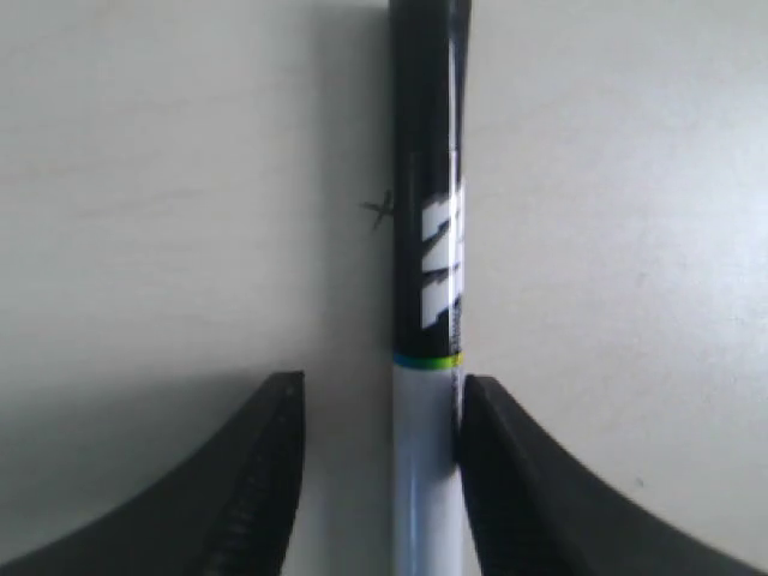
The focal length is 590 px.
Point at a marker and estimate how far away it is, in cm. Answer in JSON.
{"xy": [430, 29], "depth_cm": 11.0}
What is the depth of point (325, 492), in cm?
11.9
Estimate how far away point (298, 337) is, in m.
0.118
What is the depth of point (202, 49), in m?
0.108
